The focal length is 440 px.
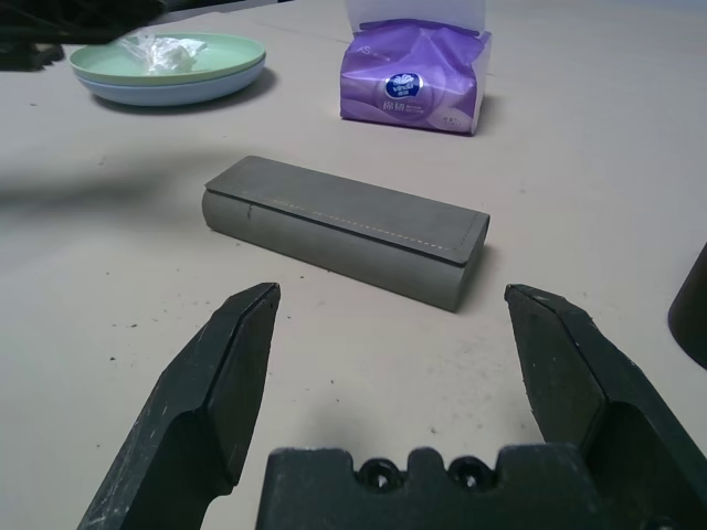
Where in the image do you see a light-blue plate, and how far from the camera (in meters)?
[133, 95], 0.378 meters

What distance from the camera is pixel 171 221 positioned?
25.7 centimetres

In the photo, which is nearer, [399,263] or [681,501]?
[681,501]

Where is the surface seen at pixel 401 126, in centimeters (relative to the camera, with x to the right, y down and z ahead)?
(4.3, -11.6, 37.1)

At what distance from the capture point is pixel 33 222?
0.833 ft

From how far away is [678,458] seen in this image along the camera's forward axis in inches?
2.56

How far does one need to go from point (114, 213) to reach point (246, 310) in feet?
0.670

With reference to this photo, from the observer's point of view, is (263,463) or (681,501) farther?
(263,463)

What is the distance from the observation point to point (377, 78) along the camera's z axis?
0.347 metres

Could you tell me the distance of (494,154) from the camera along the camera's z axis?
0.332 m

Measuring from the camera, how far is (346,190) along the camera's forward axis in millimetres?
234

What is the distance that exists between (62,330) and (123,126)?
0.240 meters

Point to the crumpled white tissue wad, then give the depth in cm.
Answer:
(162, 50), 39.9 cm

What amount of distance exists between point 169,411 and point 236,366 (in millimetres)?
19

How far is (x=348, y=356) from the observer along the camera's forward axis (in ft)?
0.595

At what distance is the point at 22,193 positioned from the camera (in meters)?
0.278

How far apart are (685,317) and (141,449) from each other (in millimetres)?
209

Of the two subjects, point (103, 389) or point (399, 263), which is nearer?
point (103, 389)

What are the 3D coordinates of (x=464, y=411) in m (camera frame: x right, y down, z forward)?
(0.043, 0.056, 0.162)
